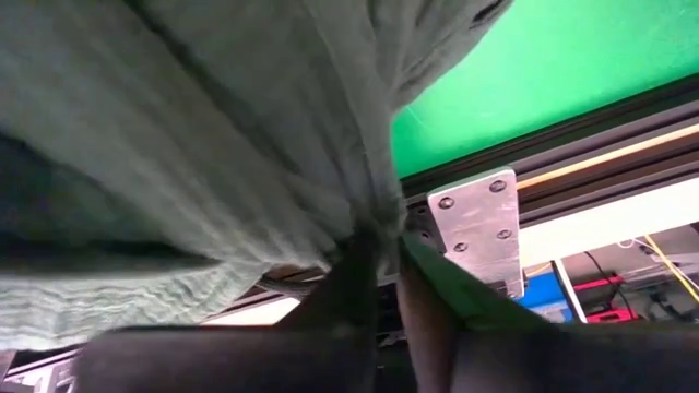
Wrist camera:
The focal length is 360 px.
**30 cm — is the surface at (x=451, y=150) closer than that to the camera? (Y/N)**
Y.

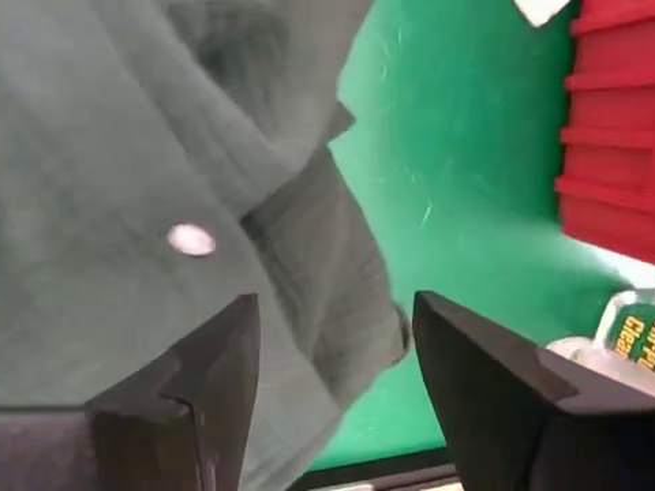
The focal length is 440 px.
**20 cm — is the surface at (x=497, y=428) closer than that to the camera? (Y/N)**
Y.

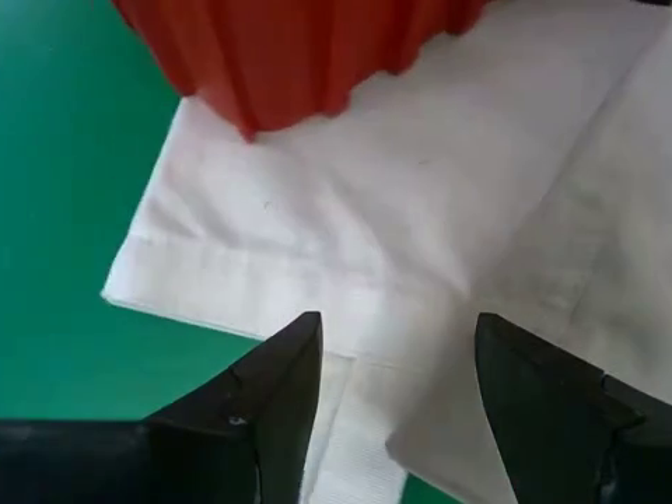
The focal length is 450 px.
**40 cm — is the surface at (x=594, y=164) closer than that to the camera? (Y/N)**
Y.

